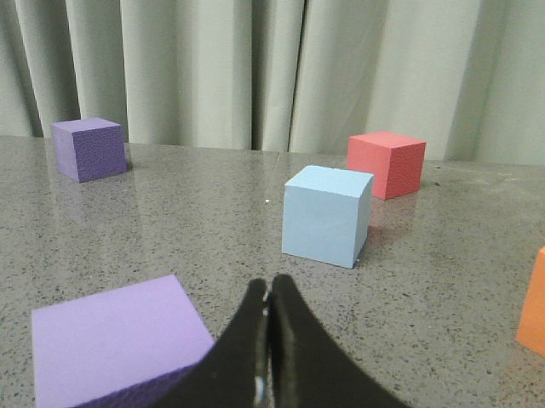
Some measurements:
direction to move the pink cube at (392,156) to reach the purple cube at (89,149), left or right: left
Carrying the orange block at (530,335) to the pink cube at (392,156) means a horizontal move to the left in the frame.
Vertical direction in the photo, the purple cube at (89,149) to the orange block at (530,335): down.
